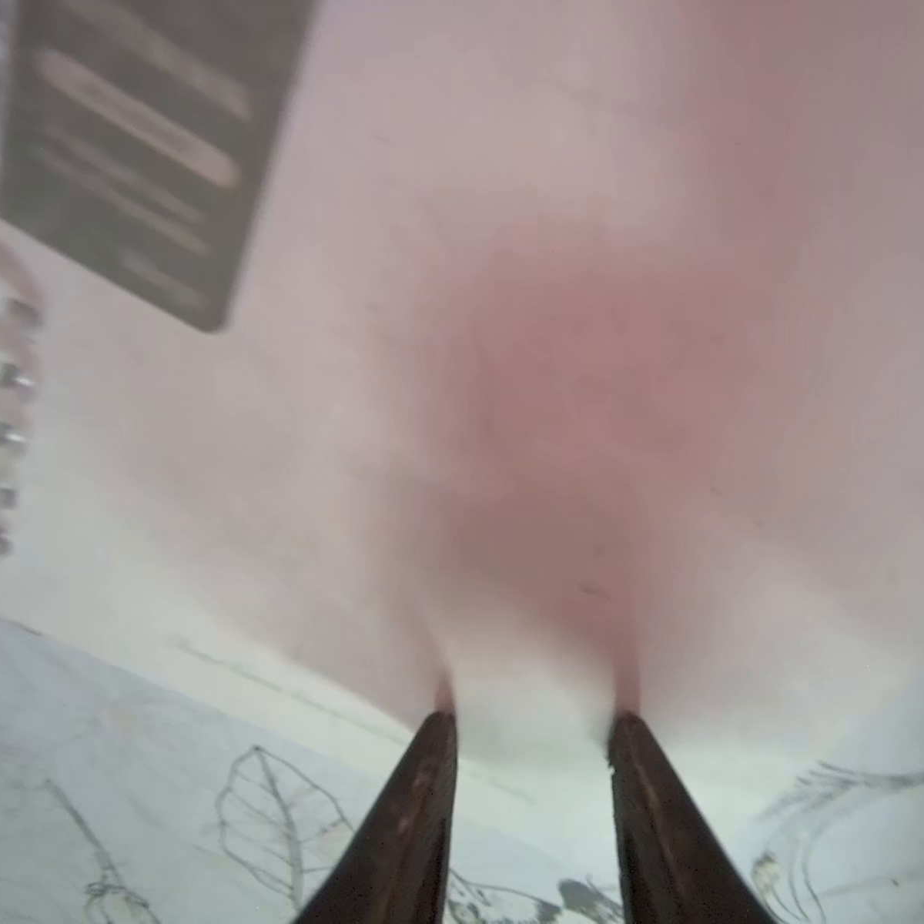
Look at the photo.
**Question:** What's the spacing between the jaw tips and the grey label at (148, 91)?
**Answer:** around 10.7 cm

**Question:** how far r the fingers from the leaf at (282, 822)
**Answer:** around 6.3 cm

